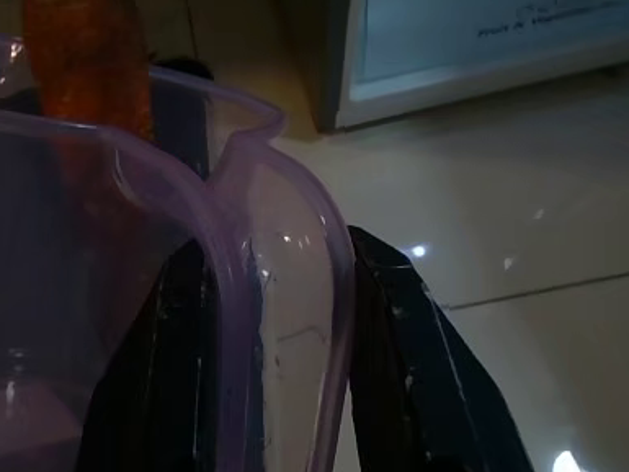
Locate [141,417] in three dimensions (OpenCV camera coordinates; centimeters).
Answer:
(-1.8, 1.9, 6.9)

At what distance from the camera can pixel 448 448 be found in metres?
0.069

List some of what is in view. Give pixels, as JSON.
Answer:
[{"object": "translucent purple plastic measuring jug", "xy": [30, 338]}, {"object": "rough orange carrot", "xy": [89, 43]}]

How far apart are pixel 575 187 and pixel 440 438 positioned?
84.1 centimetres

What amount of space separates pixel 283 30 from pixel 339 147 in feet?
0.622

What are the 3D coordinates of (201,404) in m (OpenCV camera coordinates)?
(-0.012, 0.018, 0.071)

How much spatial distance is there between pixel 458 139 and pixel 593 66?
0.197 meters

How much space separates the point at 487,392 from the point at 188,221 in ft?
0.165

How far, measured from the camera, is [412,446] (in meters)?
0.070

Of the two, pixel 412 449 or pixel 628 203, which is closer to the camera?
pixel 412 449

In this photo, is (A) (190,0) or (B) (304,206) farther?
(A) (190,0)

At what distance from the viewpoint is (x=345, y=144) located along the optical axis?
84.5 cm

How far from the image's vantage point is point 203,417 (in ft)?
0.231

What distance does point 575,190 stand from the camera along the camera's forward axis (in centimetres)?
84.7

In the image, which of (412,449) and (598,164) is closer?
(412,449)

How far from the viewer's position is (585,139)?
87.0 cm

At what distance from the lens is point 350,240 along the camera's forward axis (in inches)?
3.83

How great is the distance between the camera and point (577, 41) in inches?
32.34
